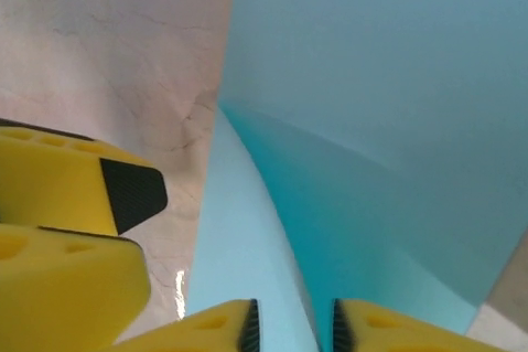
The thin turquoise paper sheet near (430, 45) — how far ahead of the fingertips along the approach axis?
1.1 in
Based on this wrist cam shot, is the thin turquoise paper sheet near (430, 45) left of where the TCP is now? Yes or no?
no
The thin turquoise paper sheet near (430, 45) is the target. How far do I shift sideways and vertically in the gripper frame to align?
right by 1.2 in, up by 2.1 in
